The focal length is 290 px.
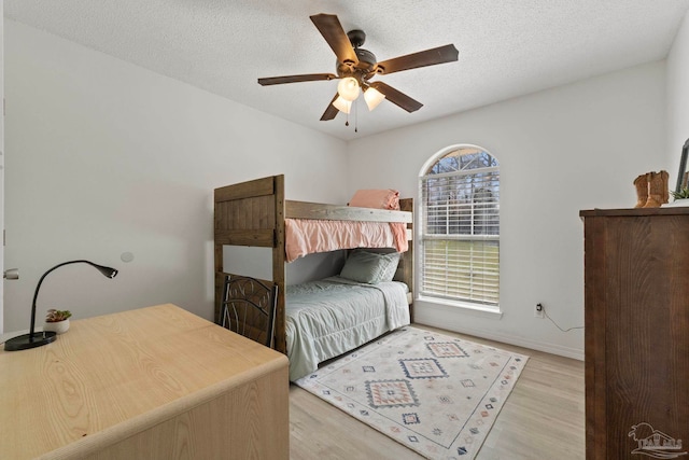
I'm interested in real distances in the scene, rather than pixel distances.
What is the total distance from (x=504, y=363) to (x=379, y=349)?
1.09 metres

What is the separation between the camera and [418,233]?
11.9ft

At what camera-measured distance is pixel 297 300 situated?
9.05 ft

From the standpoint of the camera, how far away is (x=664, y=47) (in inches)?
82.4

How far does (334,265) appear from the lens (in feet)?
13.4

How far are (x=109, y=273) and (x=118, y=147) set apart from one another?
58.5 inches

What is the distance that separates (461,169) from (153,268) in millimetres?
3275

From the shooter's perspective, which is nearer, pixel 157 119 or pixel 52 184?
pixel 52 184

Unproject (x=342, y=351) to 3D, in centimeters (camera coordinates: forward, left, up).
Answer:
(263, 1, -111)

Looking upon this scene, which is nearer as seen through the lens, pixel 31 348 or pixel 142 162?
pixel 31 348

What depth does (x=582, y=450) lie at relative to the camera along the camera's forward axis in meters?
1.53

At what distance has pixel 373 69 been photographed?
73.3 inches

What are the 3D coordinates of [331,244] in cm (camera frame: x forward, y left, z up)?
(258, 12, -12)

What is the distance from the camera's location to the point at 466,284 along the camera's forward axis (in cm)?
331

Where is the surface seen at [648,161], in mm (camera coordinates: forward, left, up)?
(2322, -2436, 552)

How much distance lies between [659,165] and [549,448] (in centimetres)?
229

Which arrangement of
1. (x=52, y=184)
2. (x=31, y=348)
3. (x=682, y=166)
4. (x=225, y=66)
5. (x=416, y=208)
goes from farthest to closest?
(x=416, y=208), (x=225, y=66), (x=52, y=184), (x=682, y=166), (x=31, y=348)

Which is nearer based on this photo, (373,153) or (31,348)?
(31,348)

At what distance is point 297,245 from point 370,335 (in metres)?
1.37

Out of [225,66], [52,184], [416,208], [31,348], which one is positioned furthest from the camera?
[416,208]

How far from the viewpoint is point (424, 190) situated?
3648 mm

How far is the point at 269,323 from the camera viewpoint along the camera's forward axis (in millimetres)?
1703

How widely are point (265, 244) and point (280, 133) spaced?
1779 mm
